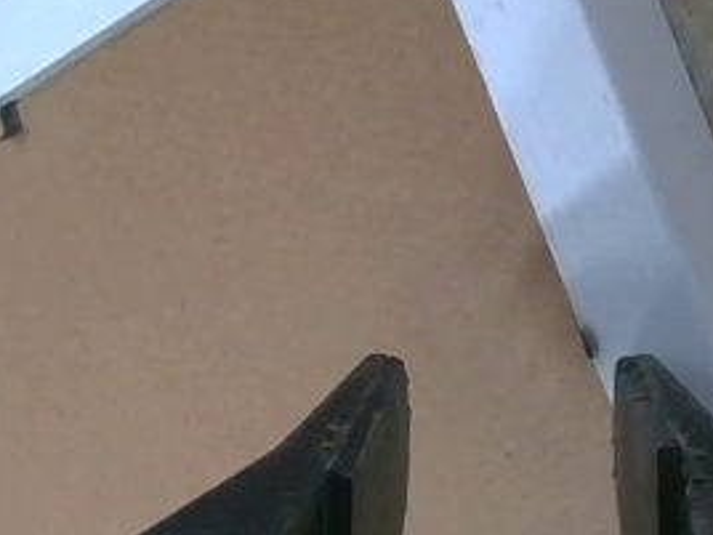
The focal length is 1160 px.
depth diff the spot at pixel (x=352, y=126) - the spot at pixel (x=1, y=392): -6.9 cm
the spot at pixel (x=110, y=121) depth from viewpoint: 21.2 cm
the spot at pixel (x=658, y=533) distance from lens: 10.0 cm
